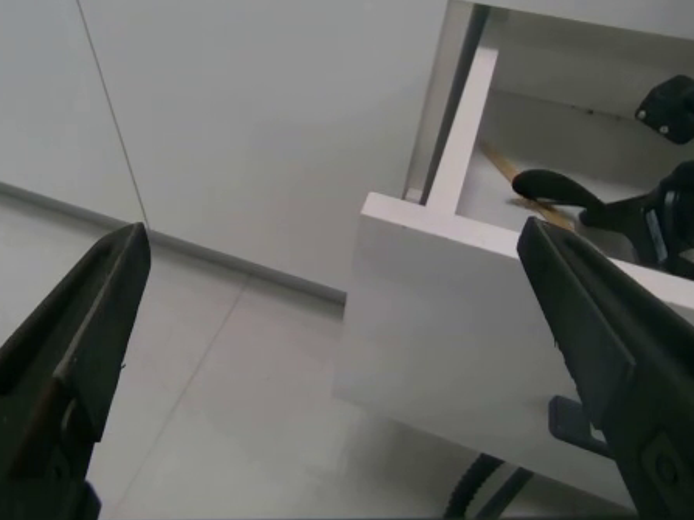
Measured from the camera, point (0, 81) is sixty-one centimetres away.
From the lens, point (444, 253) is about twenty-seven centimetres away.
Point (0, 81) and point (390, 475) sit about seventy-three centimetres from each other.
The actual distance between point (297, 461) and point (541, 0) is close to sixty centimetres.
From the lens, point (288, 286) is about eighty-five centimetres away.
The nearer to the camera, of point (390, 475) and point (242, 273), is point (390, 475).
